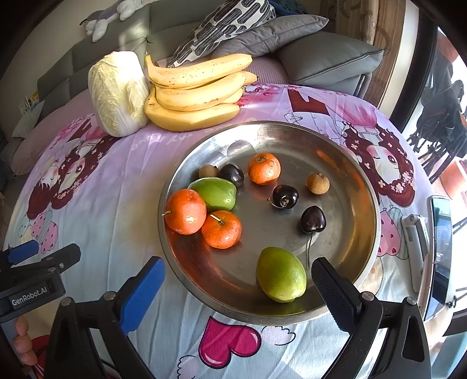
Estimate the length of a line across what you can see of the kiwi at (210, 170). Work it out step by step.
Physical size ≈ 2.3 cm
Edges: (198, 171), (218, 170)
Apparent size = √((218 − 198)² + (171 − 170)²) = 20 px
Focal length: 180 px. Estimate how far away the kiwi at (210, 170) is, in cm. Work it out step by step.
Distance from the camera = focal length × physical size / apparent size = 180 × 2.3 / 20 = 20.7 cm
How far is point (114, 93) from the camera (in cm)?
18.8
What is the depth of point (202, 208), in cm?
15.3
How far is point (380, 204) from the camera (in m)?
0.183
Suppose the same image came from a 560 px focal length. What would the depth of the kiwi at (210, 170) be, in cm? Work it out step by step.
Distance from the camera = focal length × physical size / apparent size = 560 × 2.3 / 20 = 64.4 cm
